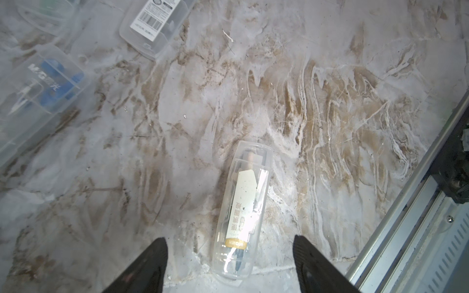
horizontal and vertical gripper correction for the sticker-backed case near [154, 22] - 0.077 m left / 0.122 m up
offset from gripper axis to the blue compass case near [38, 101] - 0.169 m left / 0.060 m up
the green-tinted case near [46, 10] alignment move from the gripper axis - 0.167 m left / 0.129 m up
